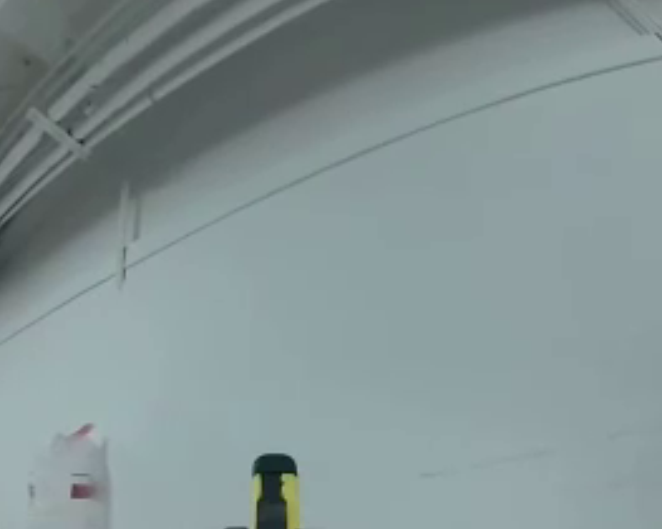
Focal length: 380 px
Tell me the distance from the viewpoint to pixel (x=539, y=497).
71.3 centimetres
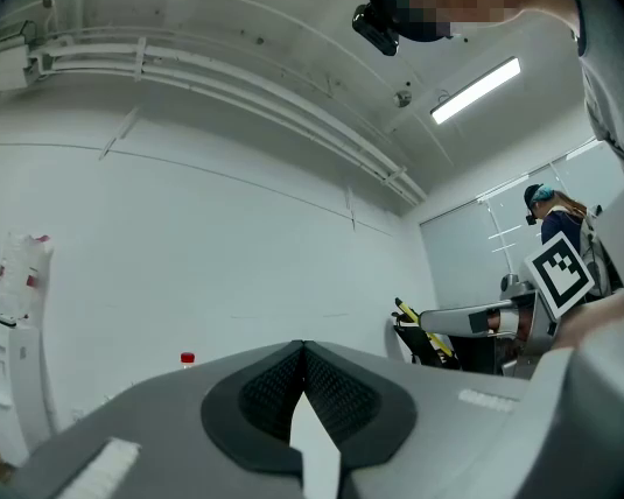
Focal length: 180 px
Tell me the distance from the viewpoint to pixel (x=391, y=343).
174.6 centimetres
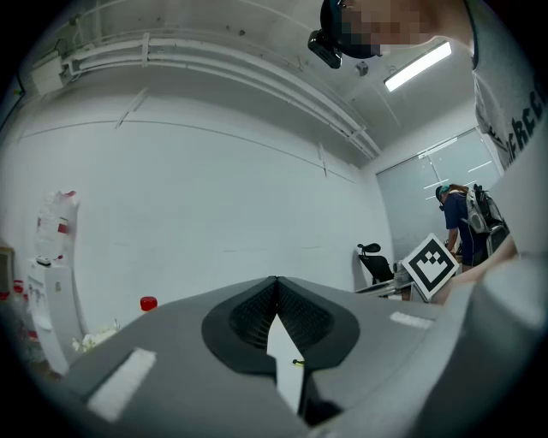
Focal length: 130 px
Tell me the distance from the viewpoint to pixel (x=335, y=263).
135.4 centimetres
